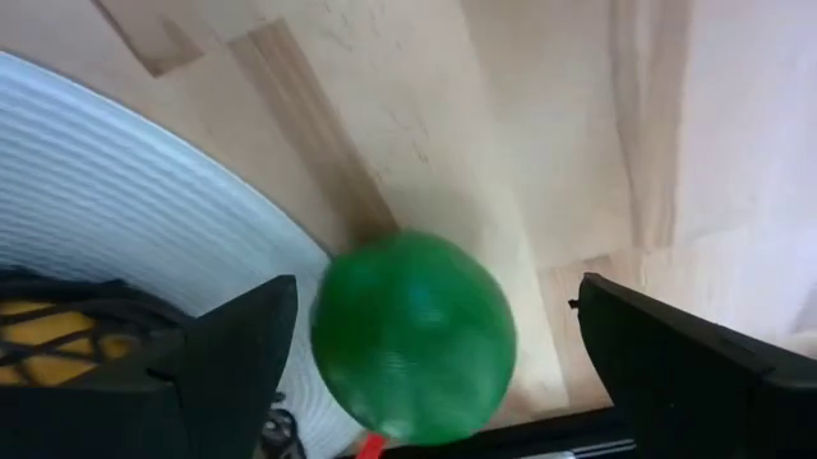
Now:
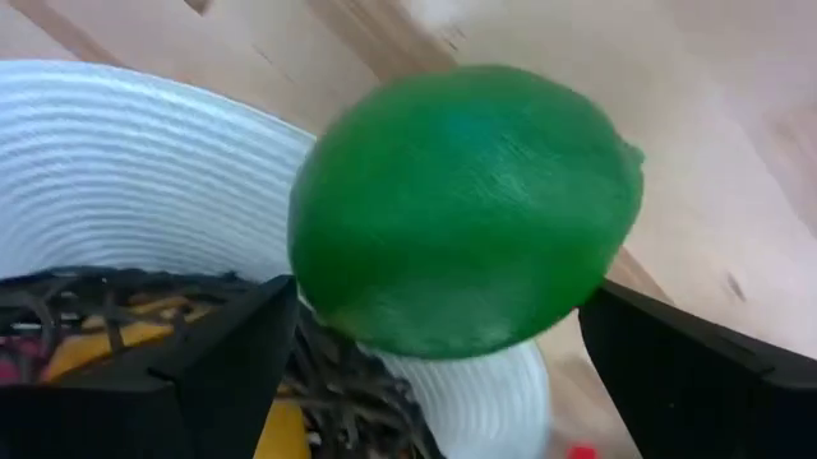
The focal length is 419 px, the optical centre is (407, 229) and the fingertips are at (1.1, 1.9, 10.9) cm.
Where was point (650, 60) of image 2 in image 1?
[499, 216]
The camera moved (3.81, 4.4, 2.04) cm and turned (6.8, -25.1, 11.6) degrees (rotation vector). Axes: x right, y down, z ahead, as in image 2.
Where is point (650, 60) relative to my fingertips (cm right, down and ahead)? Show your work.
Same point in image 1: (499, 216)
Lens distortion: small
With the camera's turn undone = (499, 216) rotated by (-6.8, 25.1, -11.6) degrees = (727, 225)
Parallax in y = 225 − 60 = 165 px
Pixels from centre = 225 − 229 = -4 px
Depth = (focal length × move down − pixels from centre × move ahead) / parallax = (419 × 4.4 − (-4) × 2.04) / 165 = (1843.6 − (-8.16)) / 165 = 1851.76 / 165 = 11.2 cm
Right of the camera = (x − centre x) × depth / focal length = (650 − 407) × 11.2 / 419 = 6.5 cm
Down from the camera = (y − centre y) × depth / focal length = (60 − 229) × 11.2 / 419 = -4.5 cm
Offset = (right, down, depth) − fingertips = (6.5, -4.5, 11.2) − (1.1, 1.9, 10.9) = (5.4, -6.4, 0.3) cm
If I closed now, would that point be between the fingertips? no
